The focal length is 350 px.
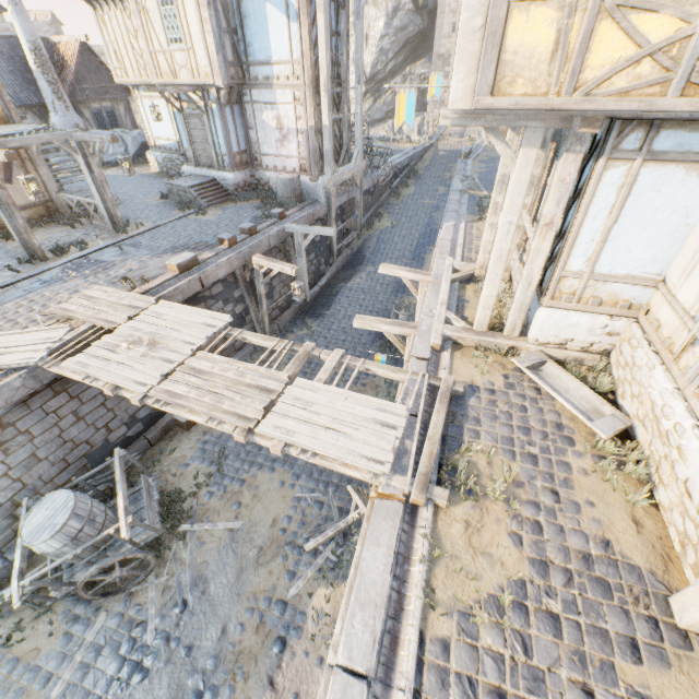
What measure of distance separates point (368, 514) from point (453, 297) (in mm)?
5703

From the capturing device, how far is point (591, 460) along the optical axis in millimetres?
5035

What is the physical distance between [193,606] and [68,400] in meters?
4.94

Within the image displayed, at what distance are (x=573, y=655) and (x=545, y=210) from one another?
18.3 feet

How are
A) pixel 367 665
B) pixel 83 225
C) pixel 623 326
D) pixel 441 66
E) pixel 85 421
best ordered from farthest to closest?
pixel 441 66
pixel 83 225
pixel 85 421
pixel 623 326
pixel 367 665

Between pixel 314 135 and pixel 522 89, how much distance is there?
10.8m

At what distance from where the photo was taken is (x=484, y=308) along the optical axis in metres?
6.75

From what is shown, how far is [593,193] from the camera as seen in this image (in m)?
5.18

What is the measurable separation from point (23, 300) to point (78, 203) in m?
7.39

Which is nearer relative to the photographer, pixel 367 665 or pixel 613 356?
pixel 367 665

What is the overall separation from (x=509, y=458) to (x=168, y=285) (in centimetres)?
881

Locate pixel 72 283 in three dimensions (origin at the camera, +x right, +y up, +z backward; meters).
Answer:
(-7.48, 1.79, -9.45)

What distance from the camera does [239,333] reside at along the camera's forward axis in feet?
23.8

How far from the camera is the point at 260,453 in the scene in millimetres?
9031

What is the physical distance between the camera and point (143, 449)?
8961 millimetres

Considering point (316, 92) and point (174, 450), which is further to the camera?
point (316, 92)

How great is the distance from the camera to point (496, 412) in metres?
5.75

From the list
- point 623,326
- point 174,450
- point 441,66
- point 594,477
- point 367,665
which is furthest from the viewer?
point 441,66

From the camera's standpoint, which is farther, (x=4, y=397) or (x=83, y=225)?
(x=83, y=225)

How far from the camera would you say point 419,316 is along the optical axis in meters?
7.99

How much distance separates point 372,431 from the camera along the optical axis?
5184mm

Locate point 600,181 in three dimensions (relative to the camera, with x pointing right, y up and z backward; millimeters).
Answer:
(3634, 2430, -5066)

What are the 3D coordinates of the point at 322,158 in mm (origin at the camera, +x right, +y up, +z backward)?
(-1130, 8048, -14758)
